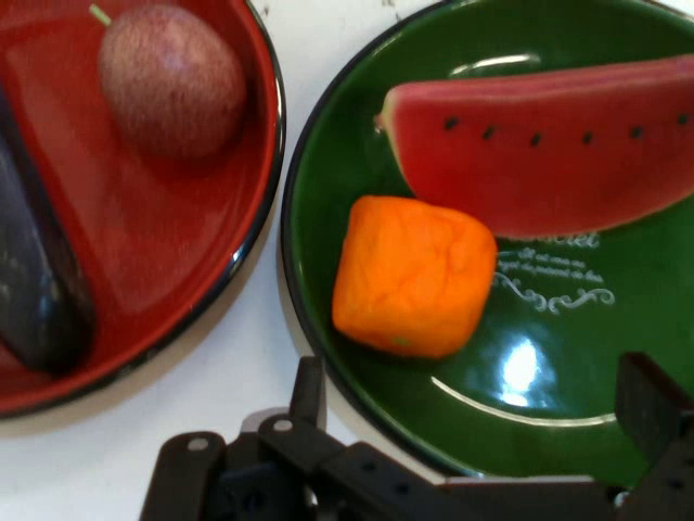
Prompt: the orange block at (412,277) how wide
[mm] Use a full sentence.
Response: The orange block at (412,277) measures 57mm across.

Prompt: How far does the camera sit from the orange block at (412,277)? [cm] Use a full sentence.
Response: The camera is separated from the orange block at (412,277) by 23.3cm.

